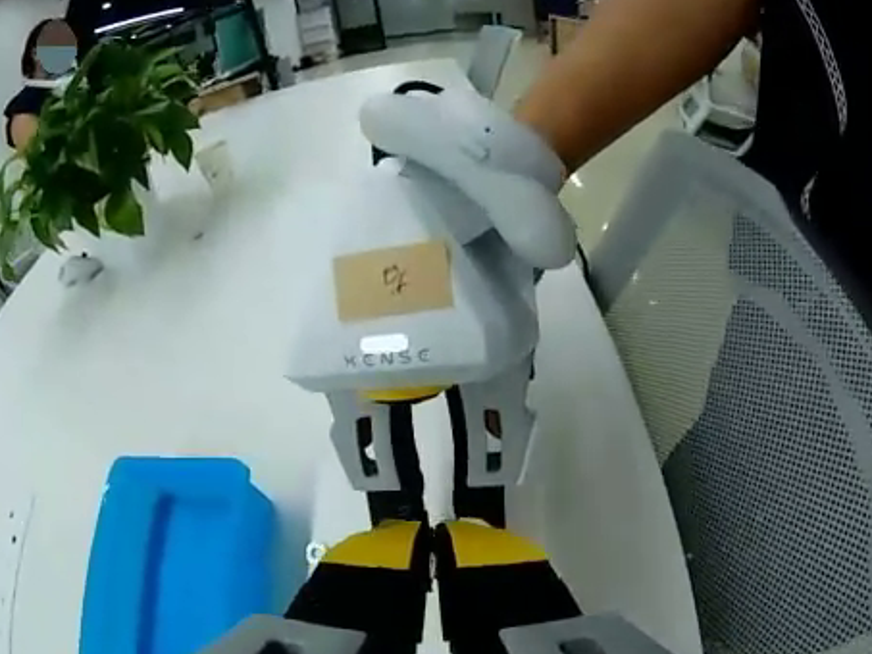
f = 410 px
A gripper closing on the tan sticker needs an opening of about 1.4 centimetres.
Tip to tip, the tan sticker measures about 2.5 centimetres.
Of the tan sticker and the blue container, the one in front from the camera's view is the tan sticker.
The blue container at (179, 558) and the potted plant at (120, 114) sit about 50.6 centimetres from each other.
